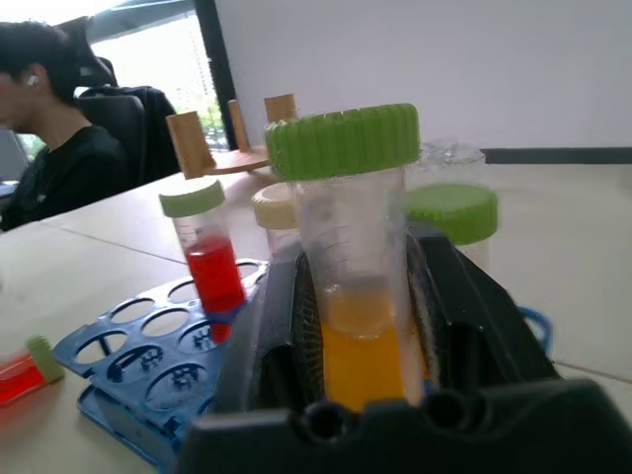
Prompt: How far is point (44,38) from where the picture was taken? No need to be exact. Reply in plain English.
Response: In camera coordinates, point (44,38) has a depth of 86 centimetres.

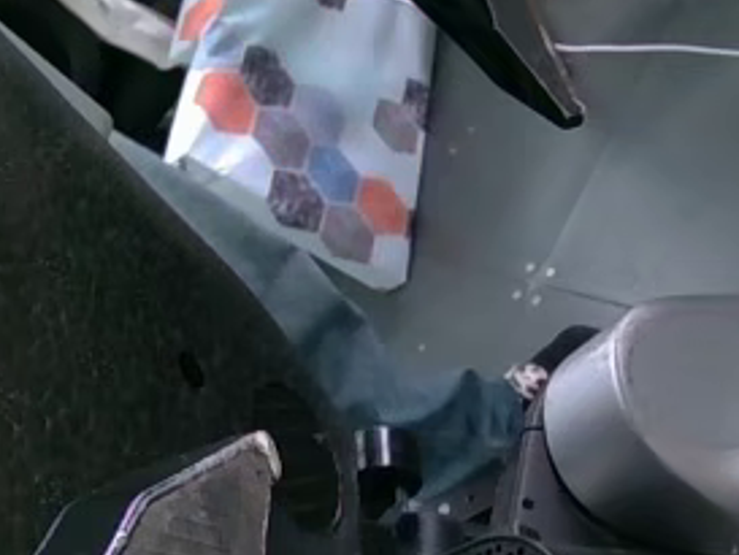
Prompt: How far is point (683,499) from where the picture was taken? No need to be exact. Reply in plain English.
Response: In camera coordinates, point (683,499) has a depth of 34 centimetres.

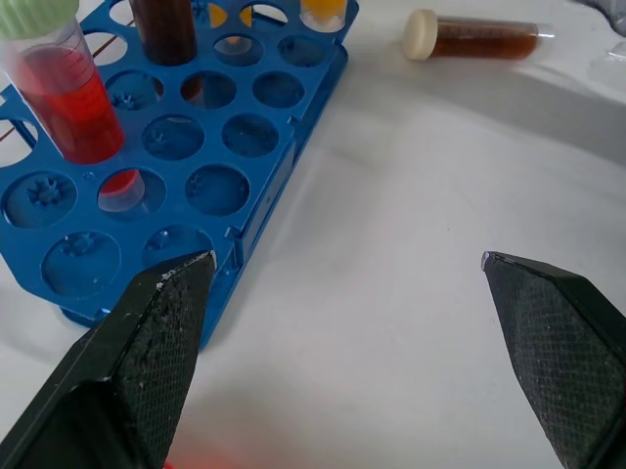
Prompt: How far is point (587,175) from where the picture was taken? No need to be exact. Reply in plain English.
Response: In camera coordinates, point (587,175) has a depth of 26 centimetres.

